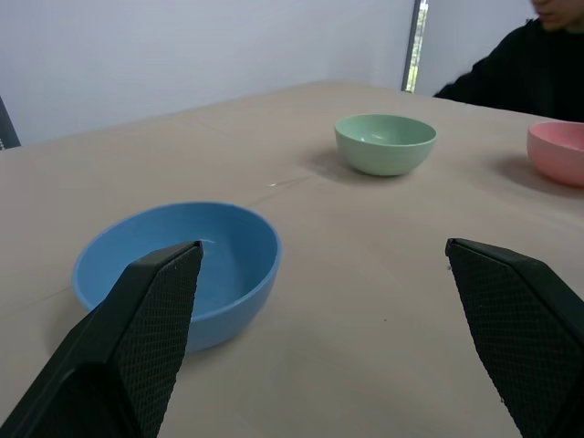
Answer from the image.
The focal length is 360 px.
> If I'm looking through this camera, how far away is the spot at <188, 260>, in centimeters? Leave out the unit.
9.2
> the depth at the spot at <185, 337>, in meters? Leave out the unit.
0.089
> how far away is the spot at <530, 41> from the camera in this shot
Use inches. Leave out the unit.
33.8
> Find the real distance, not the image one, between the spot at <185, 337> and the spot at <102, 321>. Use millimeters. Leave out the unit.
31
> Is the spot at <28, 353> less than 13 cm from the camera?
No.
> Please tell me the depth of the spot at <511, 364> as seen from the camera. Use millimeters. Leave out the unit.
74
